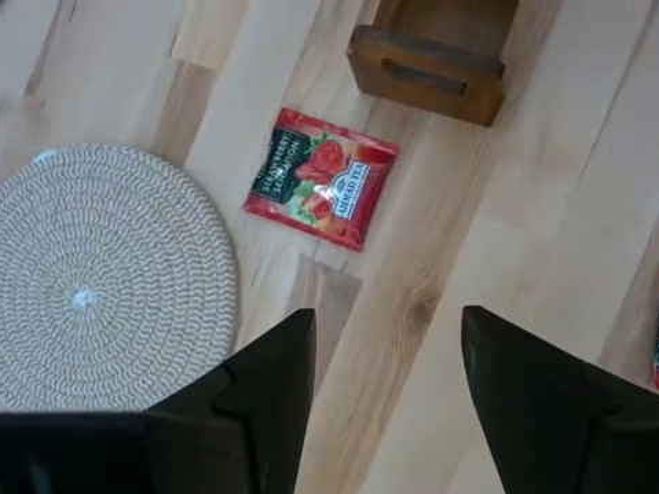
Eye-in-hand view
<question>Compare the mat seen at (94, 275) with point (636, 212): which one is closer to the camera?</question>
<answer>point (636, 212)</answer>
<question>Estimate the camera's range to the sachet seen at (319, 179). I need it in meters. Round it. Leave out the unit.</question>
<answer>0.26</answer>
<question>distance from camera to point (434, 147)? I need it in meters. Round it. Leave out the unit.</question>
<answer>0.25</answer>
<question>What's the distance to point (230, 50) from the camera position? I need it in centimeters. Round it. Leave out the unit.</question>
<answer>28</answer>
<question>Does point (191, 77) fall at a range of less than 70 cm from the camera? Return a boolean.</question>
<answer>true</answer>
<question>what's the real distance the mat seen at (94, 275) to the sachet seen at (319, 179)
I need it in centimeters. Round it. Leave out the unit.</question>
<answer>15</answer>
